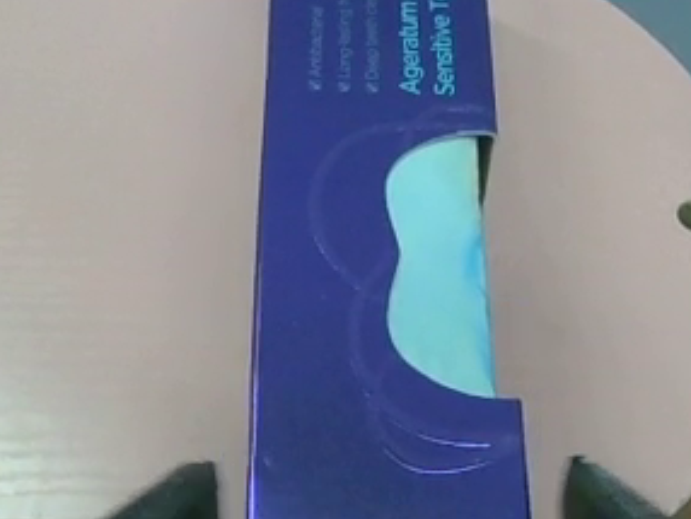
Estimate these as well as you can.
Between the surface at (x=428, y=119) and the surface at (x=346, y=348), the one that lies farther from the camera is the surface at (x=428, y=119).
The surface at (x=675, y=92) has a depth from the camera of 24 cm.
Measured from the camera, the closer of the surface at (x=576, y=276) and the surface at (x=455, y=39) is the surface at (x=455, y=39).
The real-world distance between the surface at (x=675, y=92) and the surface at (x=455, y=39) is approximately 9 cm.
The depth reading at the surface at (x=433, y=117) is 17 cm.
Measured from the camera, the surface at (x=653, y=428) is 19 cm away.
